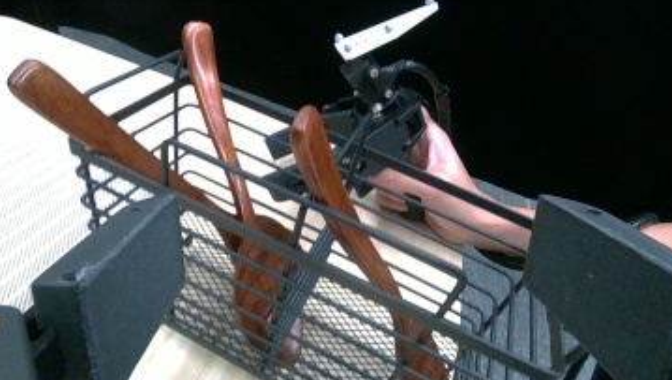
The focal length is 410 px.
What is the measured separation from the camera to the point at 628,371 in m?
0.07

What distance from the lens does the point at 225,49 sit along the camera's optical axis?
4.592ft

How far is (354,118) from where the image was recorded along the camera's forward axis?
33.9 centimetres

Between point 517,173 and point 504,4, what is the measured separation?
21.35 inches

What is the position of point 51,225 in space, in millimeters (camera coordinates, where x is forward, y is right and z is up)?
(271, -197, -25)

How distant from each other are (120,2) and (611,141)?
1649 mm

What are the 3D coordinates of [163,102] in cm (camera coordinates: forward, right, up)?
(42.2, -18.3, 9.3)

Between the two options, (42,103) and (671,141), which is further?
(671,141)

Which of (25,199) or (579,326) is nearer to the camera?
(579,326)

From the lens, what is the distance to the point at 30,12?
131.4 cm

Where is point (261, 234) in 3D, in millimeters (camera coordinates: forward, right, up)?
(146, -27, -16)

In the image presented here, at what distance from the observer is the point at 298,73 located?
4.534 feet

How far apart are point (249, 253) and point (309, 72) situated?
1238 millimetres

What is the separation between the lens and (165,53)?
148.6cm

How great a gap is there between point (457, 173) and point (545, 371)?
0.699 ft

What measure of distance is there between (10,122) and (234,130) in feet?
0.64

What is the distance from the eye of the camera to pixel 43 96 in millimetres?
134

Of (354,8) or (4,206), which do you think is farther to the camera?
(354,8)

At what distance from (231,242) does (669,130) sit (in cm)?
136.3

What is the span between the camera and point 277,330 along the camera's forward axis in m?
0.19

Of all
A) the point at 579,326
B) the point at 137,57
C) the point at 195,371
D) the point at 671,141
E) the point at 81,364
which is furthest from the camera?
the point at 137,57

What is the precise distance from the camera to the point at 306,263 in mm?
144

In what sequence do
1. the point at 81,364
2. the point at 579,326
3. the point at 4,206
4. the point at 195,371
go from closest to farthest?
the point at 81,364
the point at 579,326
the point at 195,371
the point at 4,206
